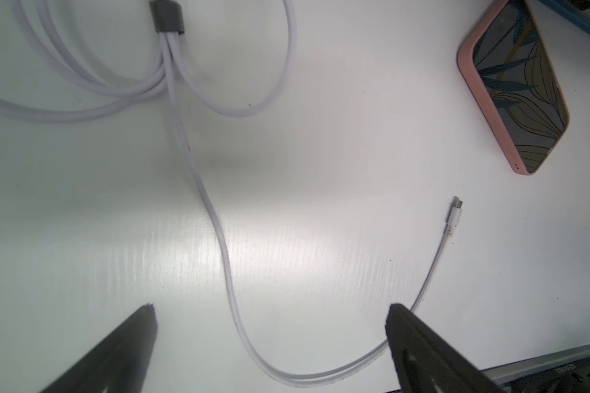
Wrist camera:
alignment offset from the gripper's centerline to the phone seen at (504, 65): right: 20 cm, then up: 8 cm
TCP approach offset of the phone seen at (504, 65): 16 cm
